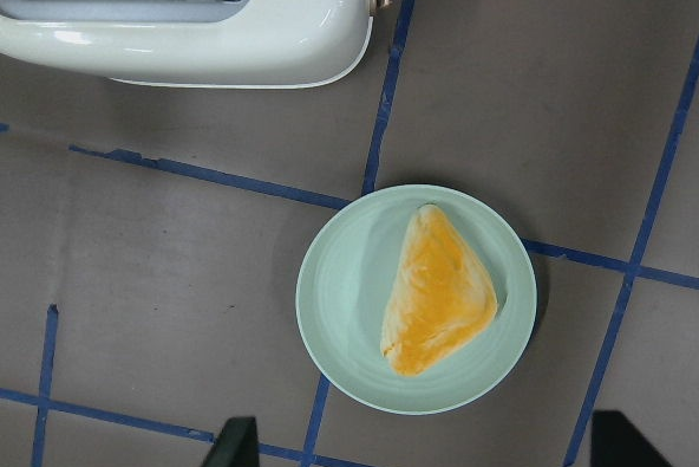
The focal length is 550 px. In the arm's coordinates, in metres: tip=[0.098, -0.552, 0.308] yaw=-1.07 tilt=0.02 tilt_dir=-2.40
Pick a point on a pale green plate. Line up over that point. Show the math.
Pale green plate: at (347, 273)
Going straight down, the gripper lands at: (395, 254)
Gap right in the picture ≈ -0.040 m
Gap up in the picture ≈ -0.016 m
Picture right, in the arm's axes = (cos(yaw), sin(yaw)) = (cos(-1.07), sin(-1.07)) = (0.480, -0.877)
Picture up, in the arm's axes = (-sin(yaw), cos(yaw)) = (0.877, 0.480)
Move = gap right × picture right + gap up × picture up = -0.040 × (0.480, -0.877) + (-0.016) × (0.877, 0.480) = (-0.033, 0.027) m
Goal = tip + move = (0.098, -0.552) + (-0.033, 0.027) = (0.065, -0.525) m
Distance to move = √((-0.033)² + 0.027²) = 0.043 m
Lined up already (within 0.02 m)? 0.043 ≥ 0.02, so no
